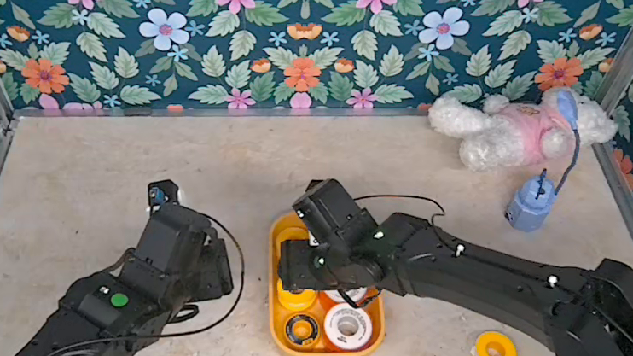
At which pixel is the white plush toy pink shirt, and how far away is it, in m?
(496, 134), 1.057 m
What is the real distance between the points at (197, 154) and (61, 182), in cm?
24.8
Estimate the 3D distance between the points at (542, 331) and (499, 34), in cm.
76.1
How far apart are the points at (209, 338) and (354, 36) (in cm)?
58.9
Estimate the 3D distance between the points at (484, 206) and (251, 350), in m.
0.479
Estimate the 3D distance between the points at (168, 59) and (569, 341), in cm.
87.1
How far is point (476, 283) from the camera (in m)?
0.570
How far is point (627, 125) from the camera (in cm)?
118.5
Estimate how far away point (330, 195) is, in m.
0.717
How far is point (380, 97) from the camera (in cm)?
123.7
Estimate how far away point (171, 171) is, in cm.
114.2
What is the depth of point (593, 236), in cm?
105.8
